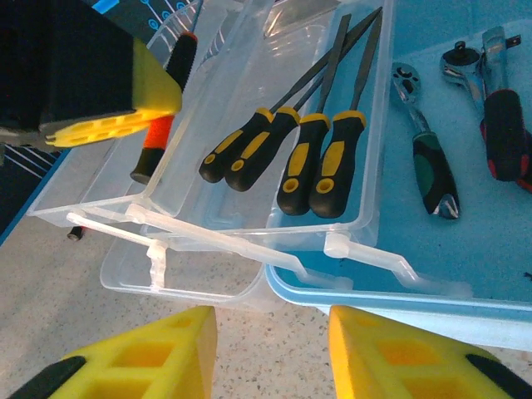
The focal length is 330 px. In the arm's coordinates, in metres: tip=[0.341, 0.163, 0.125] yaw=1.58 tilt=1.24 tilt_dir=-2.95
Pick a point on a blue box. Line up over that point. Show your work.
Blue box: at (478, 249)
Going straight down, the gripper lands at: (378, 396)
Error right in the picture ~ 0.073 m
Error up in the picture ~ 0.063 m
Picture right, in the arm's axes = (cos(yaw), sin(yaw)) = (cos(1.58), sin(1.58)) = (-0.009, 1.000)
Picture up, in the arm's axes = (-sin(yaw), cos(yaw)) = (-1.000, -0.009)
Move = error right * picture right + error up * picture up = 0.073 * (-0.009, 1.000) + 0.063 * (-1.000, -0.009) = (-0.064, 0.072) m
Goal = tip + move = (0.341, 0.163) + (-0.064, 0.072) = (0.277, 0.235) m
Length of the move = sqrt((-0.064)**2 + 0.072**2) = 0.096 m
Already lined up (within 0.02 m)? 0.096 >= 0.02, so no
